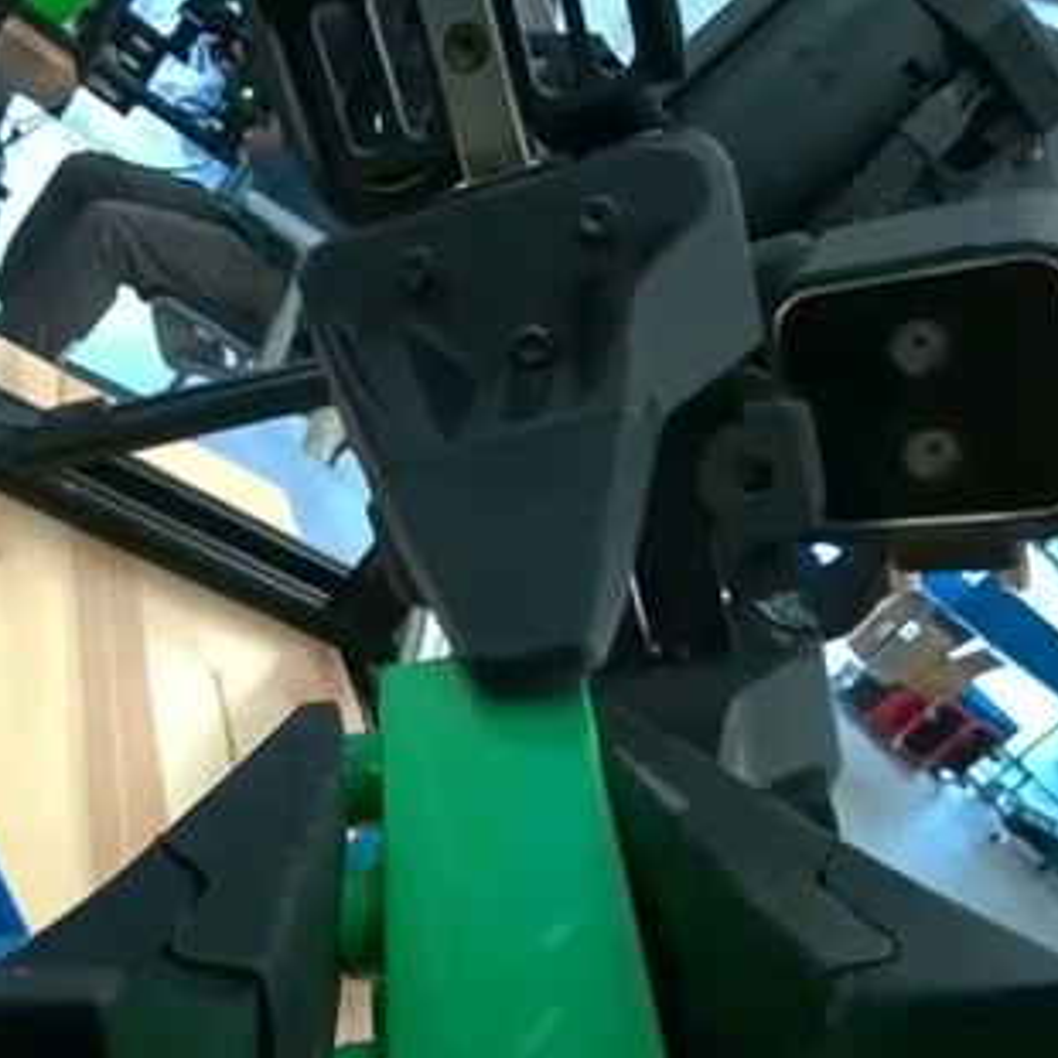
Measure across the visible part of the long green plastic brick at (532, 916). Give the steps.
Real size ≈ 1.8 cm
Edges: (387, 916), (633, 916)
Apparent size = 633 - 387 = 246 px
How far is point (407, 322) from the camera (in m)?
0.15
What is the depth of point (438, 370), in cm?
14.8
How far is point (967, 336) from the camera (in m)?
0.17
